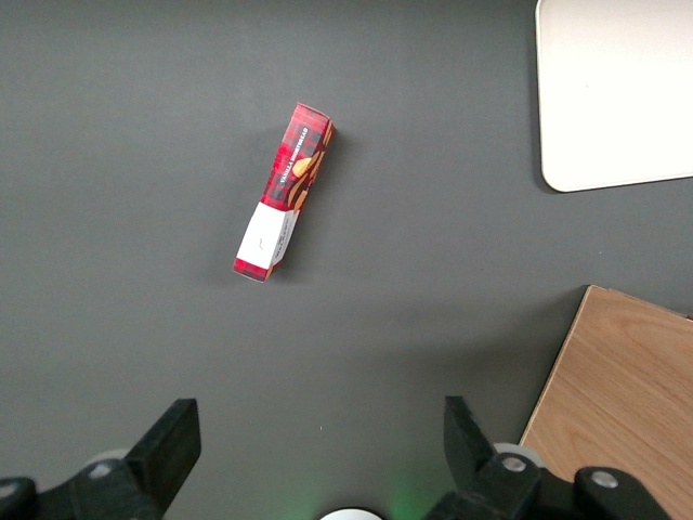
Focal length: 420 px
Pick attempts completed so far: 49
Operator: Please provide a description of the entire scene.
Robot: A narrow red plaid box with a white section lies on a plain grey surface. A white object with rounded corners is partly visible at the upper right, and a light wooden object is at the lower right. Black gripper parts appear along the bottom edge.
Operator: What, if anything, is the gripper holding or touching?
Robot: The gripper does not appear to be holding or touching anything.
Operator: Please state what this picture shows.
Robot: The picture shows a view over a grey surface bearing a slim packaged box, with a white item and a wooden item at the right and black gripper fingers at the bottom.
Operator: I need the actual distance from the red cookie box at (284, 190) to the point at (313, 36), not the on-screen one. Reply in plain English.
Robot: That's roughly 226mm.
Operator: which of the red cookie box at (284, 190) and the tray at (617, 98) does the camera see from farther away
Reply in plain English.
Robot: The tray is further away.
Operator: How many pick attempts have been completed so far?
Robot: So far, 49 pick attempts have been completed.
